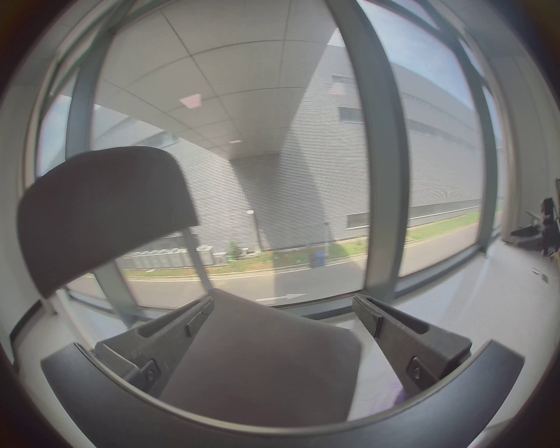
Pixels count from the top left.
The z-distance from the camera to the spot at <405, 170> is 0.378 m.
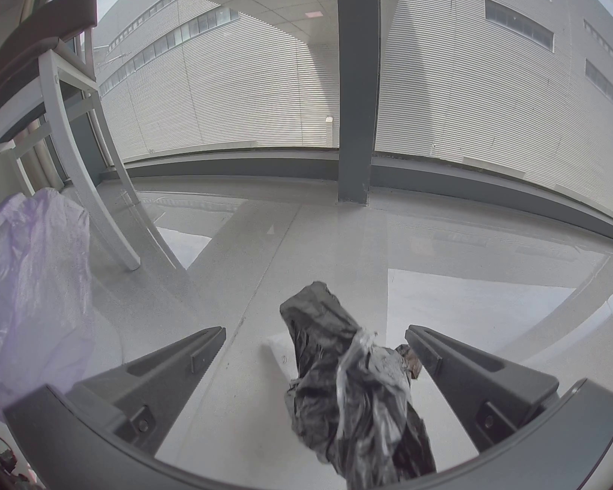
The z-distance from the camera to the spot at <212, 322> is 0.246 m.
